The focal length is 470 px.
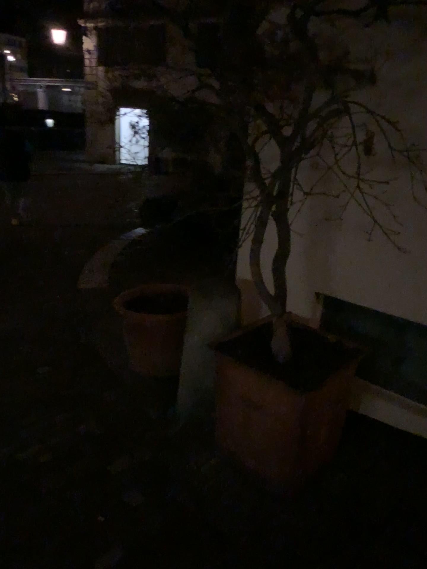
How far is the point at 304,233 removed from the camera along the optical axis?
231 cm

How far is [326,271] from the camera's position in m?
2.31

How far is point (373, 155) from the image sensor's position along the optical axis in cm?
174

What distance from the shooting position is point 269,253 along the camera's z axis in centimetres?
255

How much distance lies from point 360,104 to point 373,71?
0.70 meters

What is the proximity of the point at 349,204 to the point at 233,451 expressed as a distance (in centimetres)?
121

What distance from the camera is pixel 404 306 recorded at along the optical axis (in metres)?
2.06

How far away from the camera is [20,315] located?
388cm

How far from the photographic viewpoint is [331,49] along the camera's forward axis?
180 centimetres

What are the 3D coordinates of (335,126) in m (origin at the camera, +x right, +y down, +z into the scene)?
(0.43, -0.53, 1.63)

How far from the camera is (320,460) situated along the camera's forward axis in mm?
2066

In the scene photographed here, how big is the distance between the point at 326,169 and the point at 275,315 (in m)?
0.65

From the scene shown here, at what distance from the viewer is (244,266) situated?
258 cm

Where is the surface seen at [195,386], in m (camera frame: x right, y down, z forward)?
(-0.08, 0.54, 2.35)

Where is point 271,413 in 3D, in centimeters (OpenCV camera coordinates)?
(23, 53, 182)
